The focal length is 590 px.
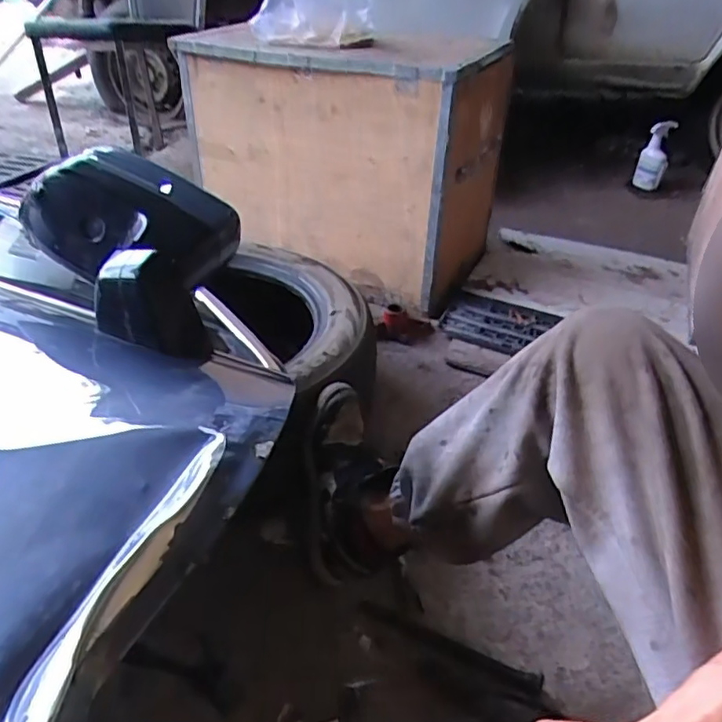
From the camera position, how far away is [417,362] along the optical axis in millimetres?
1256

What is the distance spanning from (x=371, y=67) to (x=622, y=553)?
0.901 metres

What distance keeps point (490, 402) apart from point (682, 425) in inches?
7.07

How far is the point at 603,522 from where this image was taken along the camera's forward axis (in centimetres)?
50.2

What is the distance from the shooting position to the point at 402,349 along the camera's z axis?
1299mm

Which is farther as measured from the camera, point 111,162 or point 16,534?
point 111,162

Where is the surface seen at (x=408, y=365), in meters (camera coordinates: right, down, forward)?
(0.101, 0.009, 1.257)

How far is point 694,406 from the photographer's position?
0.456 meters

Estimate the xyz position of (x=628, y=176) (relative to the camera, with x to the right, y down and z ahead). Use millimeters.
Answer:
(940, -648, 2082)

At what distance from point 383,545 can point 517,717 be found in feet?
0.776

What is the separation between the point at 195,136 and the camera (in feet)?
4.544

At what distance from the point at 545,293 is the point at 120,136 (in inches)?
66.20

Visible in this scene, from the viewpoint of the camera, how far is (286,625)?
30.23 inches

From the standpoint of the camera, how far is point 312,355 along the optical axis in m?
0.883

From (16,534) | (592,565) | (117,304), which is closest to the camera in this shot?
(16,534)

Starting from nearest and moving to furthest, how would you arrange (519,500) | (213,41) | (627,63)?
(519,500)
(213,41)
(627,63)

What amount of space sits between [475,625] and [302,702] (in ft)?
0.774

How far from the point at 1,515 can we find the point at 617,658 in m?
0.715

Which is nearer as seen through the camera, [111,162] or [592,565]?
[592,565]

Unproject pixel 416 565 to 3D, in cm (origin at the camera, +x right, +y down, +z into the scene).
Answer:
(7.9, 29.4, 85.0)

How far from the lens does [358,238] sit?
1335mm

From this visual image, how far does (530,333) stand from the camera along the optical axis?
1.266 m

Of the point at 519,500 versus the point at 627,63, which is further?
the point at 627,63
